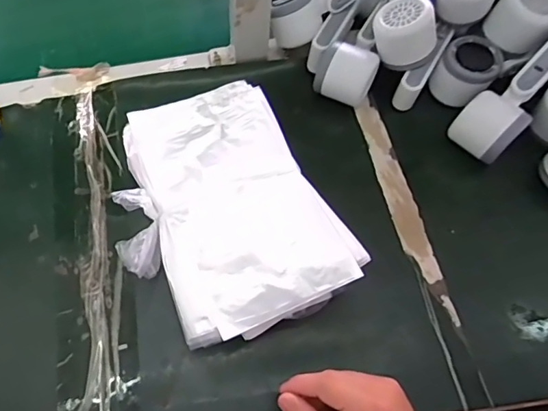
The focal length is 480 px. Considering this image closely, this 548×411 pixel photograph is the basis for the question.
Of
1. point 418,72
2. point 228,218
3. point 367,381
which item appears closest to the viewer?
point 367,381

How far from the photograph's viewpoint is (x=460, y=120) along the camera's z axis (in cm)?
53.3

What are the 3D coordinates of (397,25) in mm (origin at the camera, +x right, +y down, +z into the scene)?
(120, -181, 509)

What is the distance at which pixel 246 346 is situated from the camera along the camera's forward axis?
433 mm

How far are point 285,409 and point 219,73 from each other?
36.7cm

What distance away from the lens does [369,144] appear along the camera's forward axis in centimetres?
55.1

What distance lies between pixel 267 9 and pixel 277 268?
281 millimetres

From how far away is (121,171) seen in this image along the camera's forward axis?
1.636 ft

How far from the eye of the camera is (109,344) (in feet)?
1.377

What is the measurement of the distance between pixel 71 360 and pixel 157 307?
0.302ft

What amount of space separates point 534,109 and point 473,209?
5.01 inches

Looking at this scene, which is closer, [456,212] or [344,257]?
[344,257]

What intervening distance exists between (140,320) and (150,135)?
17.9 cm

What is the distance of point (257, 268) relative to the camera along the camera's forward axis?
0.415 m

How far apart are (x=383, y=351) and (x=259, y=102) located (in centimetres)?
26.5

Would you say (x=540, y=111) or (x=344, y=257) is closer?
(x=344, y=257)

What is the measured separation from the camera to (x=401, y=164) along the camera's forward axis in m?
0.537

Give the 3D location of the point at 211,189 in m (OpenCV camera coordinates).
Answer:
(-0.060, -0.015, 0.439)

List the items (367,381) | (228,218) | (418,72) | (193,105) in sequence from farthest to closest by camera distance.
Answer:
(418,72)
(193,105)
(228,218)
(367,381)

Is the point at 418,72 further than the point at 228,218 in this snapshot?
Yes

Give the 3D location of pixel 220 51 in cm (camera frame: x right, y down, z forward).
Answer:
(-7.0, -19.1, 58.9)

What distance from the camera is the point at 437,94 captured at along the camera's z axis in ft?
1.864

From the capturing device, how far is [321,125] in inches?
21.72
